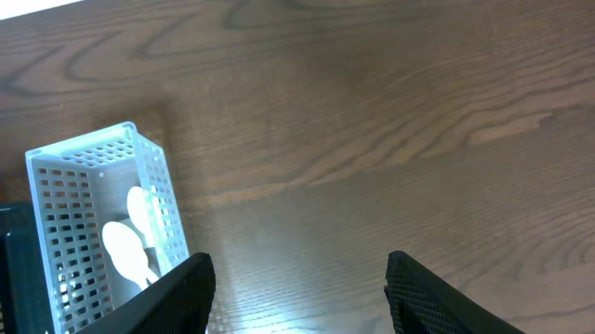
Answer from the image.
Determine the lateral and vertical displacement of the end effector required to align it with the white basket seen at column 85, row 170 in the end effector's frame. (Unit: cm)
left 27.8 centimeters, down 9.9 centimeters

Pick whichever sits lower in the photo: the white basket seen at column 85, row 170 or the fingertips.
the fingertips

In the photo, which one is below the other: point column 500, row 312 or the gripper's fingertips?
point column 500, row 312

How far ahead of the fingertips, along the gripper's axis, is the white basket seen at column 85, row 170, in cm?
28.4 centimeters

